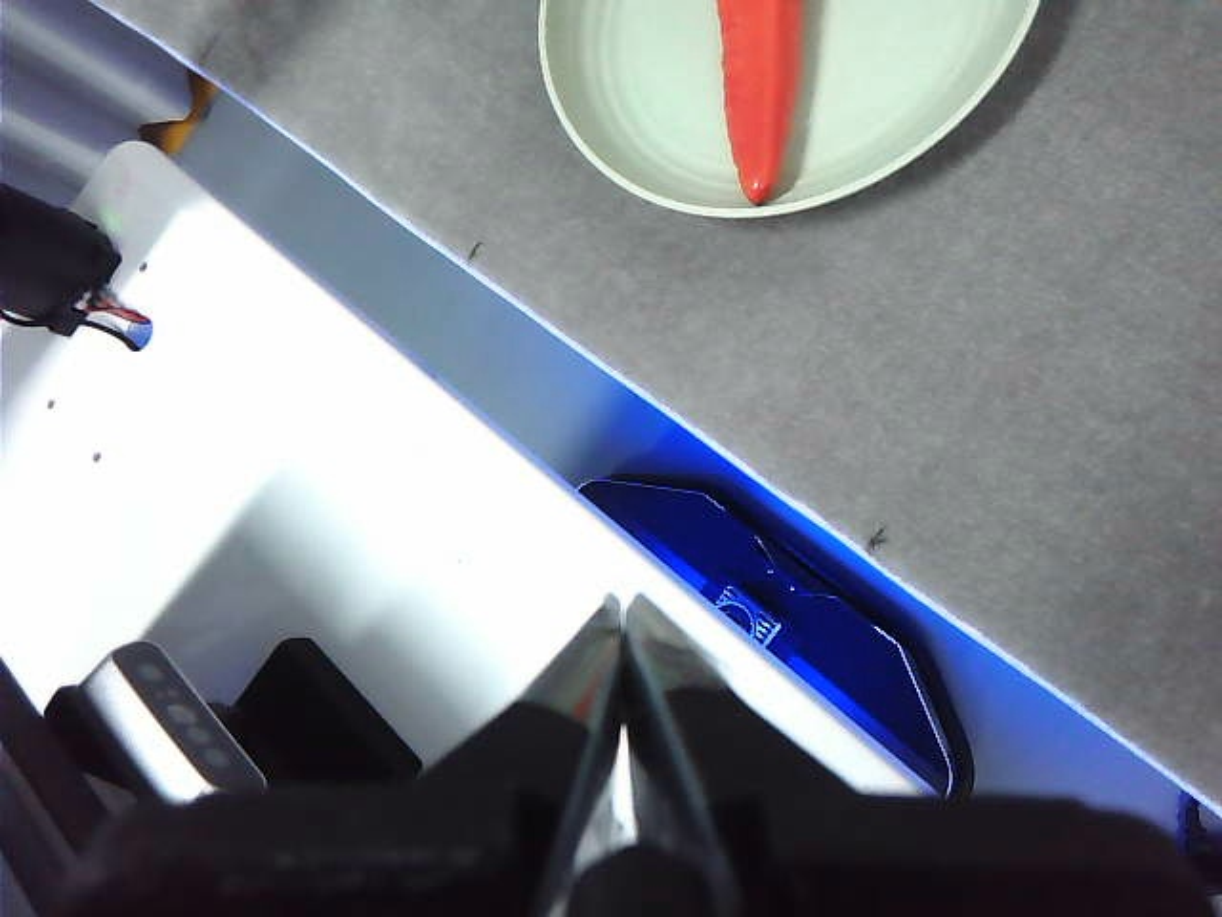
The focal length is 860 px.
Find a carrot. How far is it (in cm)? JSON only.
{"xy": [762, 86], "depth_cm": 33.0}
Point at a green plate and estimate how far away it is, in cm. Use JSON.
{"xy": [650, 107], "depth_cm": 36.7}
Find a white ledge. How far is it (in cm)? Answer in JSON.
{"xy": [285, 478], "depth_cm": 41.1}
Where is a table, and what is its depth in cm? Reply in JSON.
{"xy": [858, 344], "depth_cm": 32.7}
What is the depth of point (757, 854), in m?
0.06
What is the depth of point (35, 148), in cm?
133.8
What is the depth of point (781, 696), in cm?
31.1
